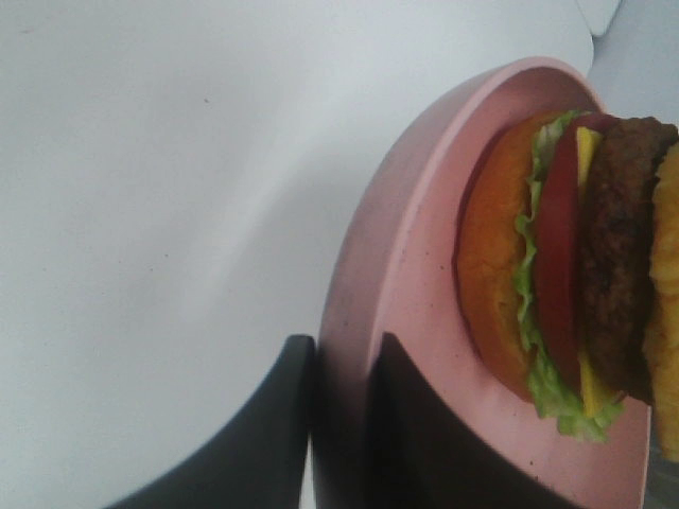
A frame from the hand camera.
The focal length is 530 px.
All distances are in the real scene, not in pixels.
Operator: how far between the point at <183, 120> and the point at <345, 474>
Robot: Roughly 220 mm.
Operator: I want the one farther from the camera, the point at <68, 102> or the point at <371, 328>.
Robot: The point at <68, 102> is further.
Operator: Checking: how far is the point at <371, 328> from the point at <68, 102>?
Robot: roughly 207 mm
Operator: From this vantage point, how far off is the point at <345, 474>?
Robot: Estimated at 99 mm.
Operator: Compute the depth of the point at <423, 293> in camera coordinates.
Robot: Depth: 155 mm.
